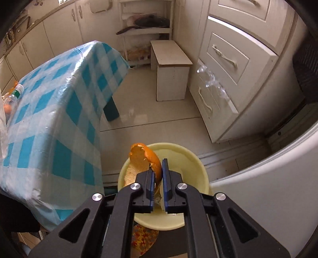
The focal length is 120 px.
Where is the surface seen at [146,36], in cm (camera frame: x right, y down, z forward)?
(-9.0, -71.3, 69.0)

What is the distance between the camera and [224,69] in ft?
1.060

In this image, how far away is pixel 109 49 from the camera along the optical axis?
38.4 cm

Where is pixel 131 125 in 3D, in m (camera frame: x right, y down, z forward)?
(-0.143, -0.038, 0.631)

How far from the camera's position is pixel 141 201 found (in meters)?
0.068

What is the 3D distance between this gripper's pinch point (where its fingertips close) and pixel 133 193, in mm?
60

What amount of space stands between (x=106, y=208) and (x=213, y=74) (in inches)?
19.45

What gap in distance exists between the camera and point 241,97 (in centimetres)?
28.7

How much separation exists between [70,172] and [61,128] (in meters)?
0.080

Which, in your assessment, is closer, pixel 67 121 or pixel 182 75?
pixel 67 121

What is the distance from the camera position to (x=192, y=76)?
565 mm

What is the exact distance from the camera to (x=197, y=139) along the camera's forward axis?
60.3 cm

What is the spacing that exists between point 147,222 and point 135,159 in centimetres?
18.9

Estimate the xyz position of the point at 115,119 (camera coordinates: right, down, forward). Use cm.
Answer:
(-23.9, -7.3, 64.5)

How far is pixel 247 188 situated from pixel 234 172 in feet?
1.510

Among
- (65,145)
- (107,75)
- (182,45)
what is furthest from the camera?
(182,45)

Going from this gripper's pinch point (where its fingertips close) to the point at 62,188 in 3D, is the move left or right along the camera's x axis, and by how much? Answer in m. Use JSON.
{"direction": "left", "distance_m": 0.154}

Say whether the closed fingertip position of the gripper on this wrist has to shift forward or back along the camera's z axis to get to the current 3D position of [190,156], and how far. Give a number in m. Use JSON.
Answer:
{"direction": "forward", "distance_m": 0.175}

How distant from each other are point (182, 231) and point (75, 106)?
1.852ft

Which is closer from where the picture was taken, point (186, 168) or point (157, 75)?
point (186, 168)

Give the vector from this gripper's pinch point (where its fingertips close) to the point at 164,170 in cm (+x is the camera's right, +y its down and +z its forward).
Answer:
(0.4, -0.4, -2.8)

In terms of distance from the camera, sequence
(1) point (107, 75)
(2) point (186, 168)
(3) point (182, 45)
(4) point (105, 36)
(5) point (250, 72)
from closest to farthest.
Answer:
(5) point (250, 72), (2) point (186, 168), (1) point (107, 75), (3) point (182, 45), (4) point (105, 36)

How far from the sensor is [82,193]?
19.3 centimetres

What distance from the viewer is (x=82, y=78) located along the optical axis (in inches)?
9.08

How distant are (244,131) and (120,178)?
1.788 feet

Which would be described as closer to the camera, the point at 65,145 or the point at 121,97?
the point at 65,145

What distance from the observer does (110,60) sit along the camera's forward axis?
1.362 feet
